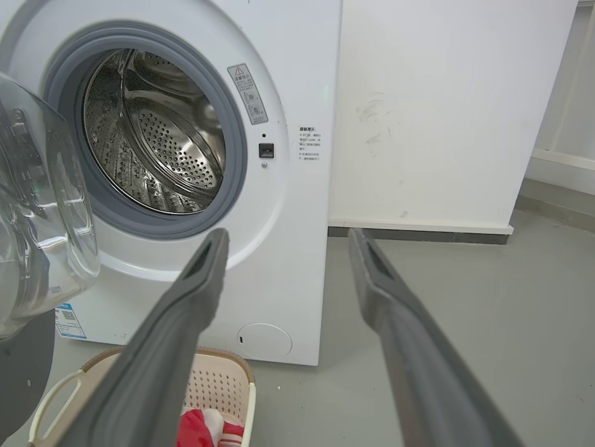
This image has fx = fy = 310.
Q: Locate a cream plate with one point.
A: I can't tell, because I don't see any cream plate.
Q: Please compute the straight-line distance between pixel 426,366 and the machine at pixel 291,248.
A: 448 millimetres
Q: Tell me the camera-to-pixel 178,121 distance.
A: 812 millimetres
